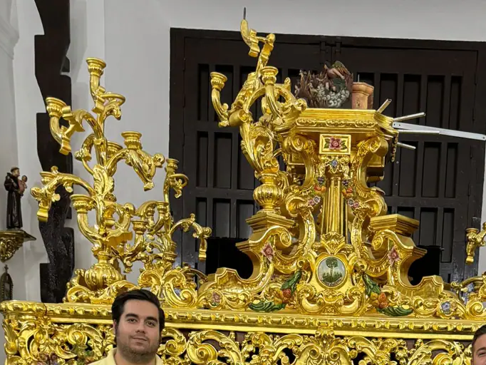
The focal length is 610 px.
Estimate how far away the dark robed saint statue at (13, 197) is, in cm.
315.8
